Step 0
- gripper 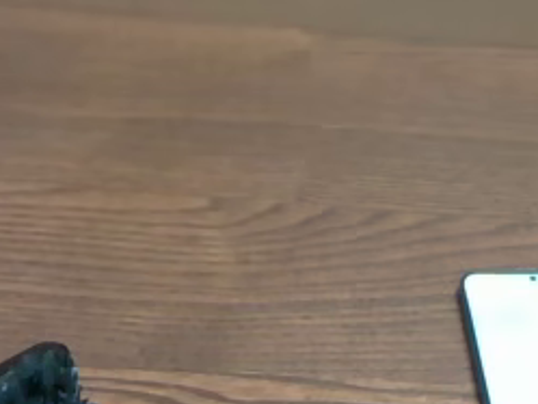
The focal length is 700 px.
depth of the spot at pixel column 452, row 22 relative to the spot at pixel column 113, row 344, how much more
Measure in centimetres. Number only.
23.6

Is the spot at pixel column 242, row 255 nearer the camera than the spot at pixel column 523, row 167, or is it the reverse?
spot at pixel column 242, row 255

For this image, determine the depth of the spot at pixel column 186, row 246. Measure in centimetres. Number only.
38.3

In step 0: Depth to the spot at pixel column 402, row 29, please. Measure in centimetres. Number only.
57.9

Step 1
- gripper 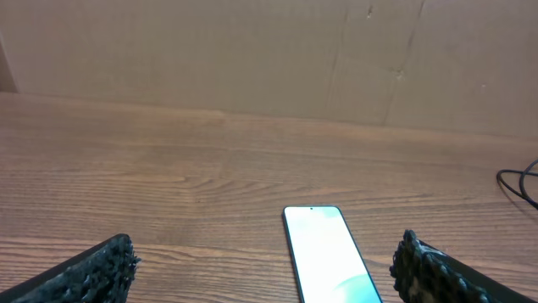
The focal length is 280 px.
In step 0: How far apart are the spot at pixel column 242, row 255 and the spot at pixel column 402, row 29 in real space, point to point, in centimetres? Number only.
29.5

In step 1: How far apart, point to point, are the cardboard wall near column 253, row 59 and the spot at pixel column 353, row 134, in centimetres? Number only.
25.6

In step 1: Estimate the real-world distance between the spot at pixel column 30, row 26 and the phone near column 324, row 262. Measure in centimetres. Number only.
63.7

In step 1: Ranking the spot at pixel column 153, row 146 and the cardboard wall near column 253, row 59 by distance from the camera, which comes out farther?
cardboard wall near column 253, row 59

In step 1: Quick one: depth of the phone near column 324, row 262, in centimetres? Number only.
28.7

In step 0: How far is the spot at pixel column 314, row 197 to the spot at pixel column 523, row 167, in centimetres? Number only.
13.9

